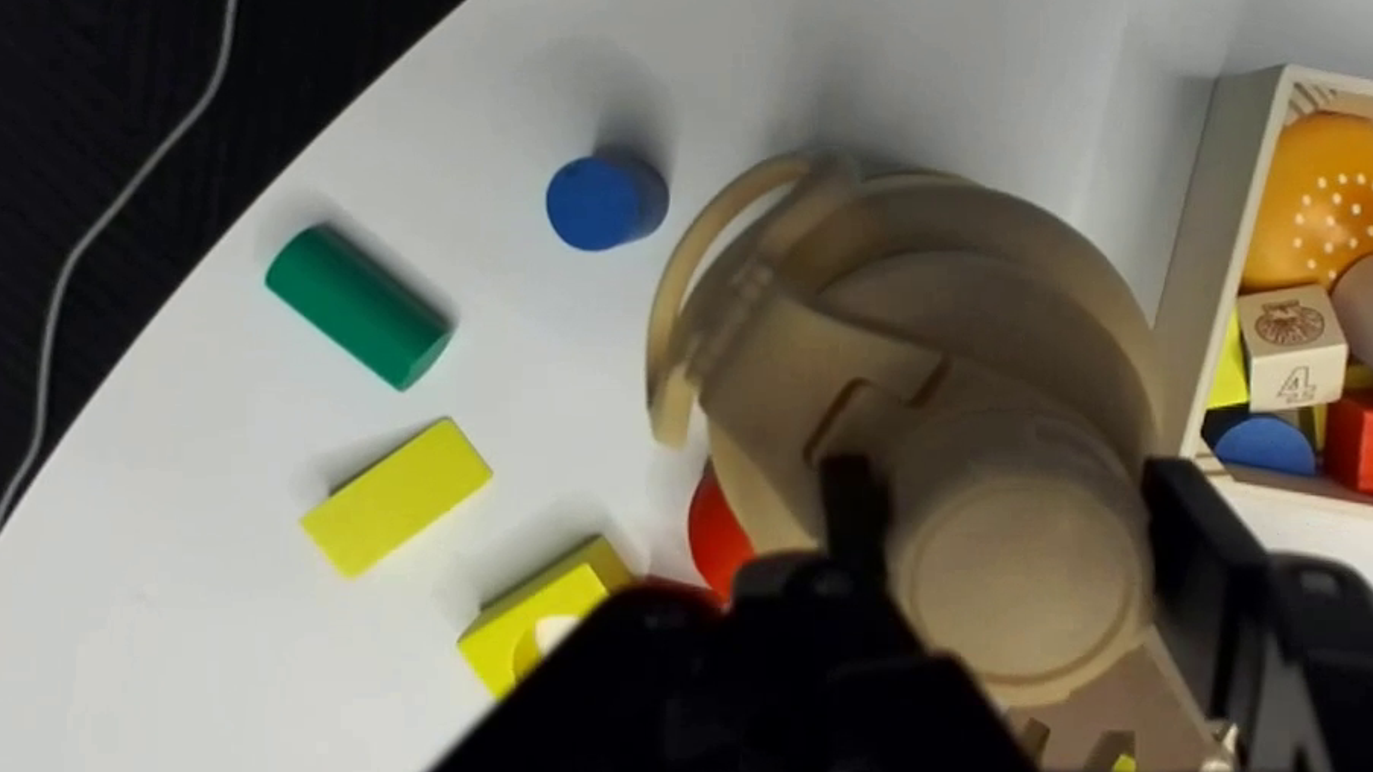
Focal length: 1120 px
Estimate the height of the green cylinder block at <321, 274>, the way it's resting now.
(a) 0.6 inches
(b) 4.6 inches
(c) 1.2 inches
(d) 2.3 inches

c

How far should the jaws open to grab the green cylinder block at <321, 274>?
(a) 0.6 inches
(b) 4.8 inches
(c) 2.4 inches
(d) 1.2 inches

d

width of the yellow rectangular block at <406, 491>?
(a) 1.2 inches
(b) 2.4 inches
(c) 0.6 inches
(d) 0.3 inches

a

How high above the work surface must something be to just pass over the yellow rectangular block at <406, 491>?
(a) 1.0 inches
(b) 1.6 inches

a

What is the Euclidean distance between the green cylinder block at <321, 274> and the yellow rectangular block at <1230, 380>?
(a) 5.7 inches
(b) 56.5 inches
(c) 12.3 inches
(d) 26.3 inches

c

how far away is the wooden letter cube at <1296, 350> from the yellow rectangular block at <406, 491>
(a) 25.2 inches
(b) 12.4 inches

b

